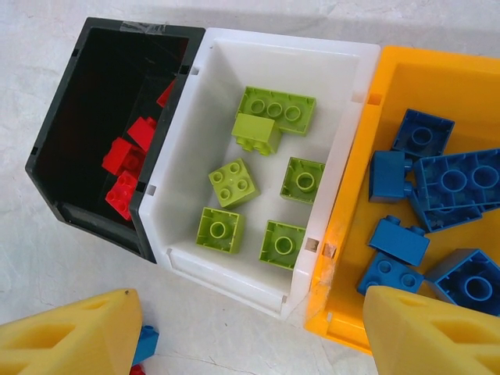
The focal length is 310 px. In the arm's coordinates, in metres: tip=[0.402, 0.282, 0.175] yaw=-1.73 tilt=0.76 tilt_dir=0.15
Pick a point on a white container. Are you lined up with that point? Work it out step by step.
White container: at (226, 266)
Where the gripper would land if lowered vertically: (294, 286)
Gap right in the picture ≈ -0.053 m
Gap up in the picture ≈ 0.013 m
Picture right, in the arm's axes = (cos(yaw), sin(yaw)) = (cos(-1.73), sin(-1.73)) = (-0.159, -0.987)
Picture up, in the arm's axes = (-sin(yaw), cos(yaw)) = (0.987, -0.159)
Move = gap right * picture right + gap up * picture up = -0.053 * (-0.159, -0.987) + 0.013 * (0.987, -0.159) = (0.021, 0.050) m
Goal = tip + move = (0.402, 0.282) + (0.021, 0.050) = (0.423, 0.332) m
Length of the move = sqrt(0.021^2 + 0.050^2) = 0.054 m
Lined up (within 0.02 m)? 0.054 >= 0.02, so no
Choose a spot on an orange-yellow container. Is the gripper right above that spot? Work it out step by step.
Orange-yellow container: at (351, 258)
Where the gripper would land if lowered vertically: (294, 286)
Gap right in the picture ≈ 0.035 m
Gap up in the picture ≈ 0.017 m
Picture right, in the arm's axes = (cos(yaw), sin(yaw)) = (cos(-1.73), sin(-1.73)) = (-0.159, -0.987)
Picture up, in the arm's axes = (-sin(yaw), cos(yaw)) = (0.987, -0.159)
Move = gap right * picture right + gap up * picture up = 0.035 * (-0.159, -0.987) + 0.017 * (0.987, -0.159) = (0.011, -0.037) m
Goal = tip + move = (0.402, 0.282) + (0.011, -0.037) = (0.413, 0.245) m
Length of the move = sqrt(0.011^2 + (-0.037)^2) = 0.039 m
Lined up (within 0.02 m)? 0.039 >= 0.02, so no
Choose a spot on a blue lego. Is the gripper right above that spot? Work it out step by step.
Blue lego: at (144, 344)
Where the gripper would land if lowered vertically: (294, 286)
Gap right in the picture ≈ -0.133 m
Gap up in the picture ≈ -0.049 m
Picture right, in the arm's axes = (cos(yaw), sin(yaw)) = (cos(-1.73), sin(-1.73)) = (-0.159, -0.987)
Picture up, in the arm's axes = (-sin(yaw), cos(yaw)) = (0.987, -0.159)
Move = gap right * picture right + gap up * picture up = -0.133 * (-0.159, -0.987) + (-0.049) * (0.987, -0.159) = (-0.027, 0.139) m
Goal = tip + move = (0.402, 0.282) + (-0.027, 0.139) = (0.375, 0.421) m
Length of the move = sqrt((-0.027)^2 + 0.139^2) = 0.142 m
Lined up (within 0.02 m)? 0.142 >= 0.02, so no
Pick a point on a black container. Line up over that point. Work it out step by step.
Black container: at (55, 133)
Where the gripper would land if lowered vertically: (294, 286)
Gap right in the picture ≈ -0.193 m
Gap up in the picture ≈ 0.121 m
Picture right, in the arm's axes = (cos(yaw), sin(yaw)) = (cos(-1.73), sin(-1.73)) = (-0.159, -0.987)
Picture up, in the arm's axes = (-sin(yaw), cos(yaw)) = (0.987, -0.159)
Move = gap right * picture right + gap up * picture up = -0.193 * (-0.159, -0.987) + 0.121 * (0.987, -0.159) = (0.150, 0.171) m
Goal = tip + move = (0.402, 0.282) + (0.150, 0.171) = (0.552, 0.453) m
Length of the move = sqrt(0.150^2 + 0.171^2) = 0.227 m
Lined up before moving (within 0.02 m)? 0.227 >= 0.02, so no
